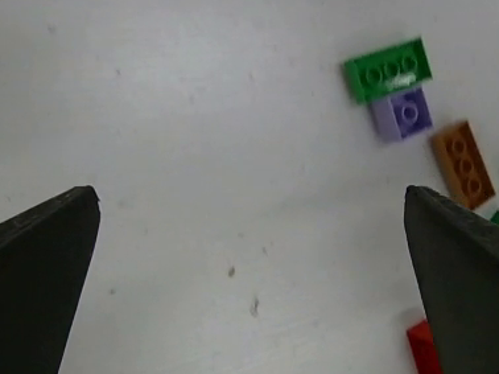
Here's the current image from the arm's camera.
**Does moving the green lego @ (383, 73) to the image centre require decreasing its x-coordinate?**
yes

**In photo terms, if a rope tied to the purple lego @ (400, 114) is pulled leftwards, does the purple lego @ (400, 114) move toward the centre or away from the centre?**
toward the centre

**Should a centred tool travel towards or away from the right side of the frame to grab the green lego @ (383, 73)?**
towards

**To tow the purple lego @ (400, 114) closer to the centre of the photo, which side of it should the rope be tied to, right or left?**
left

